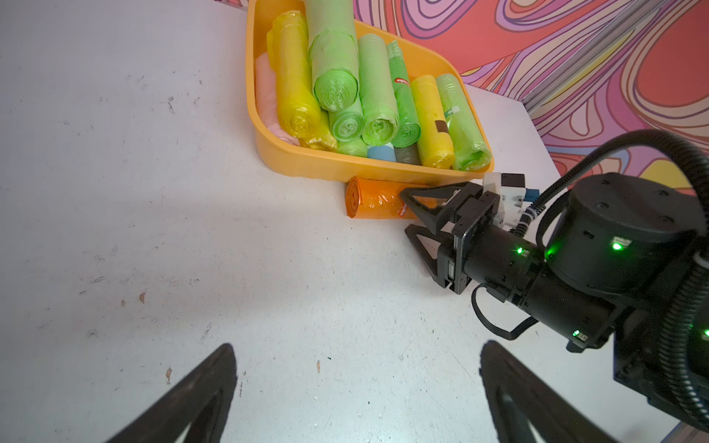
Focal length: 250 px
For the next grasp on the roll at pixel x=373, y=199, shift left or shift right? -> right
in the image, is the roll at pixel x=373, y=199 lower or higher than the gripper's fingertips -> higher
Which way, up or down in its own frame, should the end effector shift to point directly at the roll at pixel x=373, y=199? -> down
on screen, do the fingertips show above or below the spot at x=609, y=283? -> below
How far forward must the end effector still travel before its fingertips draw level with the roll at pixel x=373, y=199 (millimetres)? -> 207
